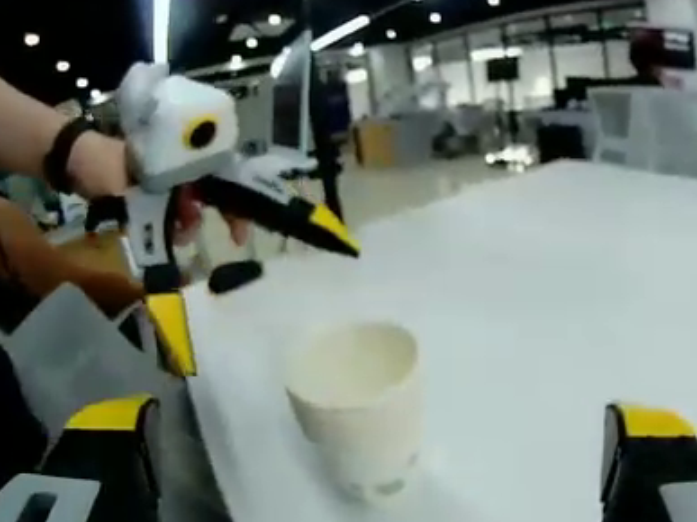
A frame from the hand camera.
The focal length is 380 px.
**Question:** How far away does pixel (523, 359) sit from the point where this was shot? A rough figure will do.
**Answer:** Roughly 0.33 m

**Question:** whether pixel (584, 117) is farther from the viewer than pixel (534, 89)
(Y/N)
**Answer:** N

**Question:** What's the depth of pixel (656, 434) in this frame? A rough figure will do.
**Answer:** Roughly 0.06 m

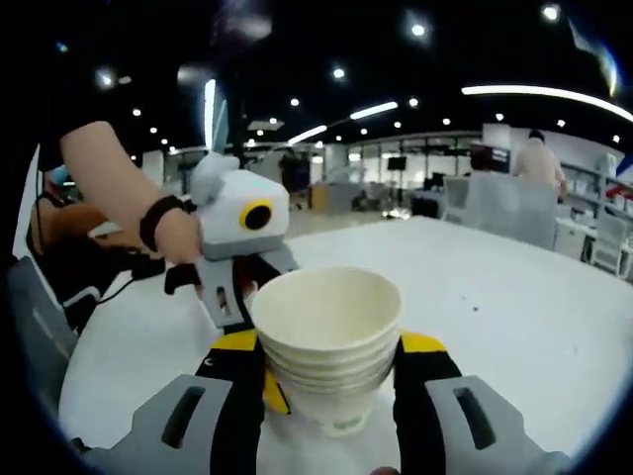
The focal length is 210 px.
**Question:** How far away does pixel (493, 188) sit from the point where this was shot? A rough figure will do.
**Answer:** Roughly 0.66 m

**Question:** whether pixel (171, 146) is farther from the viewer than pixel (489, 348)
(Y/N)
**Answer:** Y

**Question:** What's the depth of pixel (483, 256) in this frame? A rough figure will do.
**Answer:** Roughly 0.44 m

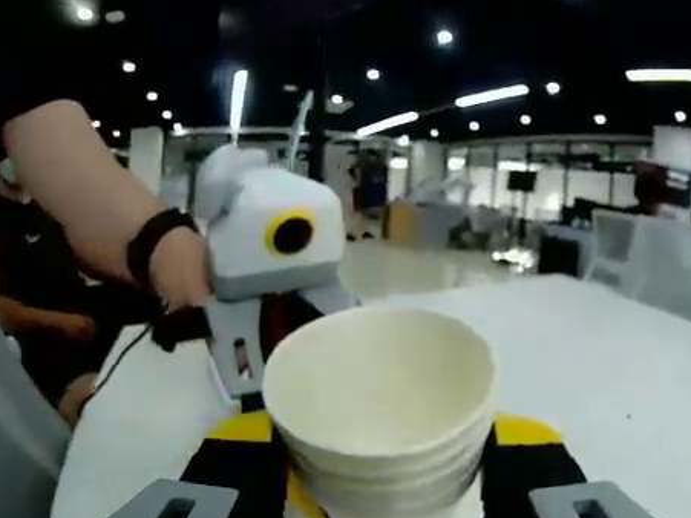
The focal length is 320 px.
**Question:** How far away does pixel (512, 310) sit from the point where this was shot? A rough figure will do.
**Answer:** Roughly 0.61 m

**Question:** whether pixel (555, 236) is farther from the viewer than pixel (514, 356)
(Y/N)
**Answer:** Y

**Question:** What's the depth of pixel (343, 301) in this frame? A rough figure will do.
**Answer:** Roughly 0.20 m

